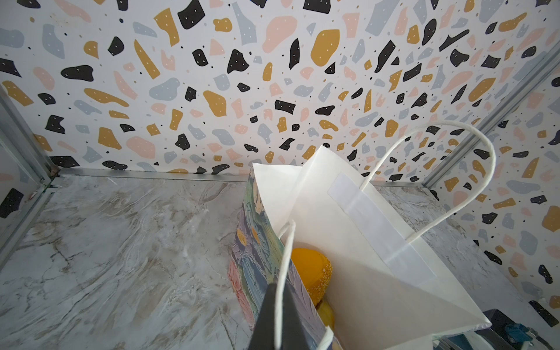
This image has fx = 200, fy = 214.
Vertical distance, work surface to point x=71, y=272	0 in.
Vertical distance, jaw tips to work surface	12 in.
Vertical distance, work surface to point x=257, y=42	12 in.
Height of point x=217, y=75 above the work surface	9 in.
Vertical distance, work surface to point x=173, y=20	12 in.
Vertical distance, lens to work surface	16 in.
